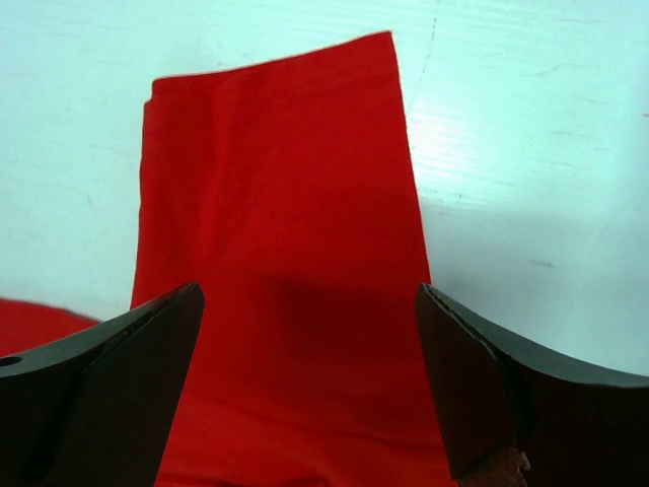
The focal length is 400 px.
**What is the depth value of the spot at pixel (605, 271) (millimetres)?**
The camera is 178 millimetres from the spot at pixel (605, 271).

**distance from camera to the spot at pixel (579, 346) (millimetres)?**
About 185 millimetres from the camera.

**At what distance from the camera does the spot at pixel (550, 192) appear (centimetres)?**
Approximately 17.8 centimetres.

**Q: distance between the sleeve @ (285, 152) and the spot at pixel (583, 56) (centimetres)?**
Looks like 13.7 centimetres.

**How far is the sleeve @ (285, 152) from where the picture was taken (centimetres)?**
The depth is 19.4 centimetres.

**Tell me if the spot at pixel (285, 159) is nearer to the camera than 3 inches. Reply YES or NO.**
NO

